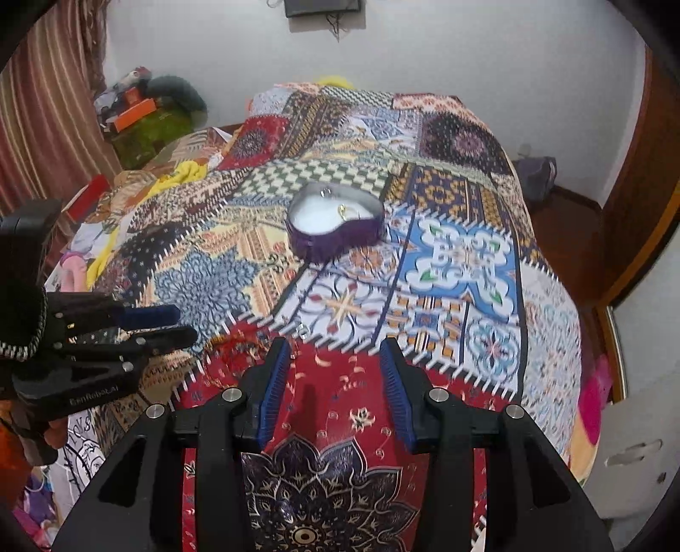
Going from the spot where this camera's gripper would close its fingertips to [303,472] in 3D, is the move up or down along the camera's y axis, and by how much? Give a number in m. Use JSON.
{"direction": "down", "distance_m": 0.064}

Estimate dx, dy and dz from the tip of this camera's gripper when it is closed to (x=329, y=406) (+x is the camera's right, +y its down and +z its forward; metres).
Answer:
(-0.003, 0.037, 0.011)

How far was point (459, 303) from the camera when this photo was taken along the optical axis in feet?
0.645

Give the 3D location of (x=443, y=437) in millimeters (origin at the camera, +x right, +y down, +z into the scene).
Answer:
(30, 42, 57)

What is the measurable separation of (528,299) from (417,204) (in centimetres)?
17.7

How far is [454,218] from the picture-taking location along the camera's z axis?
29.2 cm

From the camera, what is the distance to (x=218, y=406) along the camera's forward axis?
70 millimetres

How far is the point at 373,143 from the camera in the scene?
0.515 m

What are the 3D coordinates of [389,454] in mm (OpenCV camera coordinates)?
(31, 93, 116)

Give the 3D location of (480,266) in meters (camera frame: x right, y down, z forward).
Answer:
(0.153, -0.014, 0.239)

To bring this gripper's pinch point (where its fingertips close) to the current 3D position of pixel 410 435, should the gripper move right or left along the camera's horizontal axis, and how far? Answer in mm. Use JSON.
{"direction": "right", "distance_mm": 22}

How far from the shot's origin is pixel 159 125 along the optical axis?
1164 millimetres

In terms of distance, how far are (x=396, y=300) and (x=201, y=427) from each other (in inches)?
7.01

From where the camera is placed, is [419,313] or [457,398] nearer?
[457,398]

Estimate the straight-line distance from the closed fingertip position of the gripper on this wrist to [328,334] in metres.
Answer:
0.062

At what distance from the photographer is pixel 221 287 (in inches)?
9.06

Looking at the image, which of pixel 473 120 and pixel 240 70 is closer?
pixel 473 120

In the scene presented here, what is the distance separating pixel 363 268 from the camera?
0.244m

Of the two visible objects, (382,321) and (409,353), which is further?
(382,321)

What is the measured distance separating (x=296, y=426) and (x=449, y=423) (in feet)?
0.322

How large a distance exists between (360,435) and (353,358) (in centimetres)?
5.5

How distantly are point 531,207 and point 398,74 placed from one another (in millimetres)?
1029

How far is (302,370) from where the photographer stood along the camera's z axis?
16.8 centimetres

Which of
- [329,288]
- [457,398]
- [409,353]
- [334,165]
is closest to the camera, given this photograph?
[457,398]

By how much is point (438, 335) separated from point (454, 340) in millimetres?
15

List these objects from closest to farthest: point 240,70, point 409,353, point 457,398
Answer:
1. point 457,398
2. point 409,353
3. point 240,70

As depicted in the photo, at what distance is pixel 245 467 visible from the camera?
4.46 inches
